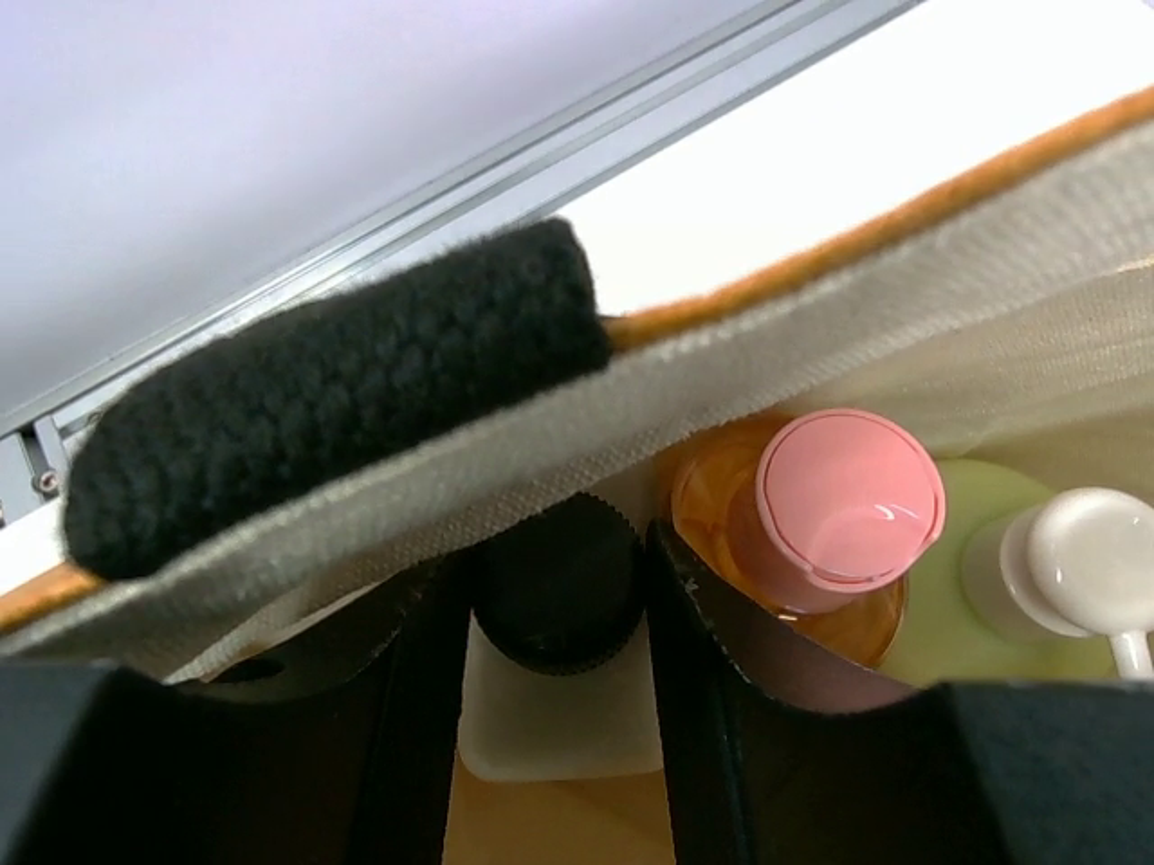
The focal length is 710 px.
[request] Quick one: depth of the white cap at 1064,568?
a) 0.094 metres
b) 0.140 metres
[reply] b
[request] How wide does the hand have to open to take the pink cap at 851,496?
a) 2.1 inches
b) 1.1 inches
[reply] b
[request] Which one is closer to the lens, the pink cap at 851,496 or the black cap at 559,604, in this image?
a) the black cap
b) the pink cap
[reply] b
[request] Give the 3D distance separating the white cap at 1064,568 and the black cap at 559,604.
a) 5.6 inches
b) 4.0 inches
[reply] b
